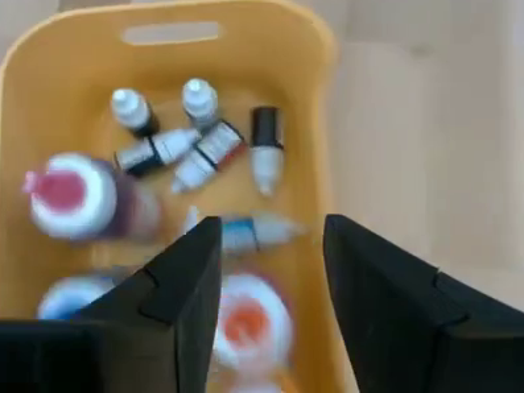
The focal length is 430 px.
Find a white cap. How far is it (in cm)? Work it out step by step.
Pixel: (73, 190)
Endpoints: (46, 232), (99, 167)
Span in the image = √((99 − 46)² + (232 − 167)²) = 84 px
True span ≈ 2.7 cm
Distance from the camera = focal length × true span / span in the image = 430 × 2.7 / 84 = 13.8 cm
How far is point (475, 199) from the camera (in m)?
0.229
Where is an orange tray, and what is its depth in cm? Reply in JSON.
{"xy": [263, 62], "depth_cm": 21.8}
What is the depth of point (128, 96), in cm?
21.0
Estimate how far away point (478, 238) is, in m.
0.225
